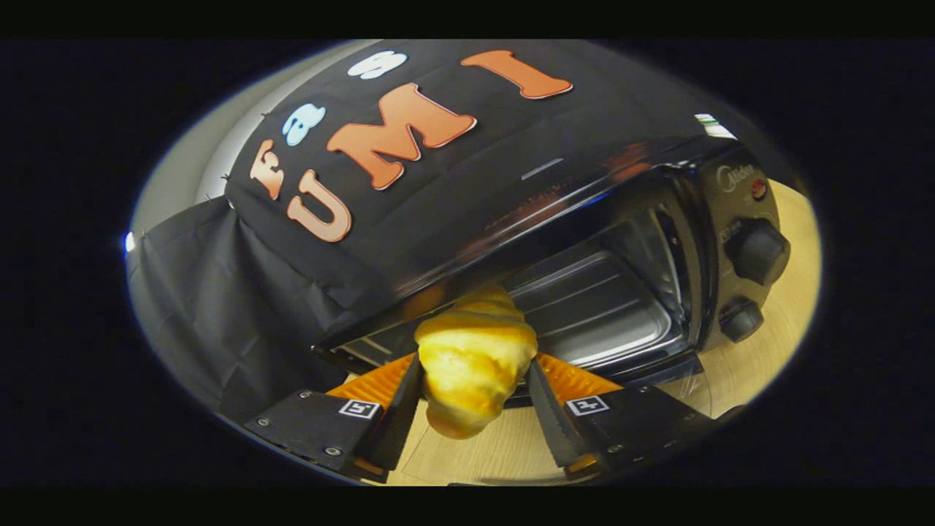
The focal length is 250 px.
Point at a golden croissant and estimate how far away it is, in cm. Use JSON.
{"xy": [473, 358], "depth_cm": 11.7}
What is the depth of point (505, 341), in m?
0.118
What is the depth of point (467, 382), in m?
0.116
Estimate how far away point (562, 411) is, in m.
0.081
